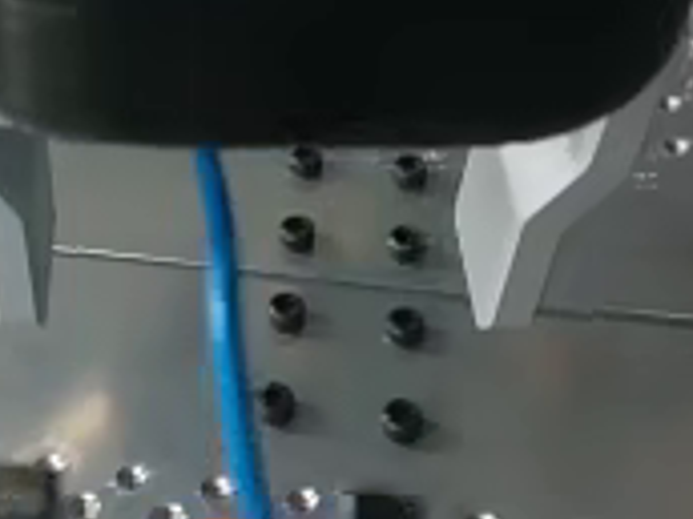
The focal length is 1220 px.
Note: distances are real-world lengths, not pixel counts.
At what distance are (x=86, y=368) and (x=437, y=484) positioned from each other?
3.55 inches

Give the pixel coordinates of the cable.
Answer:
(227, 327)

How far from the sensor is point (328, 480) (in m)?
0.288

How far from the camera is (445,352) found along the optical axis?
319mm

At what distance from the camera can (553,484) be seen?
29.4cm

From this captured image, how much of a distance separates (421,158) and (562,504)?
0.379 ft

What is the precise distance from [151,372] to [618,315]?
0.123 meters

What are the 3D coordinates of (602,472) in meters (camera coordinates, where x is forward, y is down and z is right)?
(0.298, 0.050, 0.059)

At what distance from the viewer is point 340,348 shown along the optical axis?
31.6cm

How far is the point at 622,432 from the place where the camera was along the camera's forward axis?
1.005ft

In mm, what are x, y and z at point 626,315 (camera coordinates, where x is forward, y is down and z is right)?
(333, 15, 72)

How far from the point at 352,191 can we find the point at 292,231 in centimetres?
2.6

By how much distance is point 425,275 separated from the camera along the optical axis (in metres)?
0.337

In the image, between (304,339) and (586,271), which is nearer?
(304,339)

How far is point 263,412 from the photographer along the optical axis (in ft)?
0.976

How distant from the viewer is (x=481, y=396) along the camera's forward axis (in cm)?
31.0

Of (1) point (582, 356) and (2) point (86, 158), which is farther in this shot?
(2) point (86, 158)
